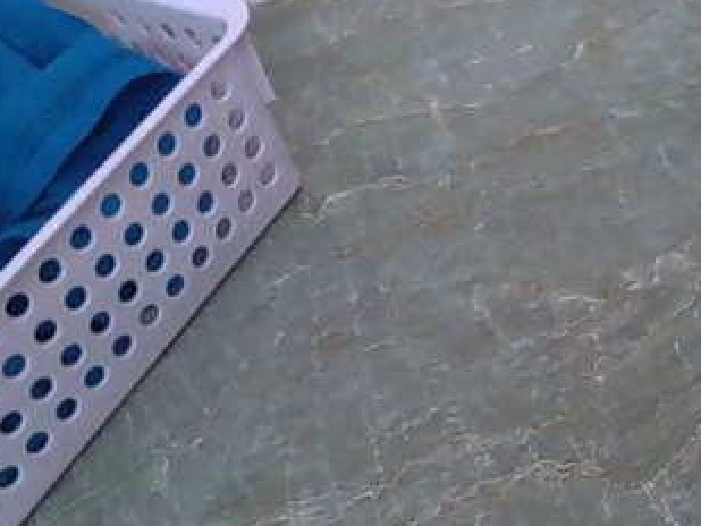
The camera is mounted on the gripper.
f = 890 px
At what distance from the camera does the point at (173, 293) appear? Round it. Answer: About 35 centimetres.
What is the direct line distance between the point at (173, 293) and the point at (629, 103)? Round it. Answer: The distance is about 19 centimetres.
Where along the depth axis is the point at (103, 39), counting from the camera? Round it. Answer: Approximately 35 centimetres.
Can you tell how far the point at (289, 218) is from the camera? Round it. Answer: Its depth is about 38 centimetres.
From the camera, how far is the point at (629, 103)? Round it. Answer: Maybe 35 centimetres.
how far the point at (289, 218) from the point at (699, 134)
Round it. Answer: I get 17 centimetres.
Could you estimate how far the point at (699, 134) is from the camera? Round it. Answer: About 33 centimetres.
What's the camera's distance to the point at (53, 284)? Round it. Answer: The point at (53, 284) sits about 30 centimetres away.
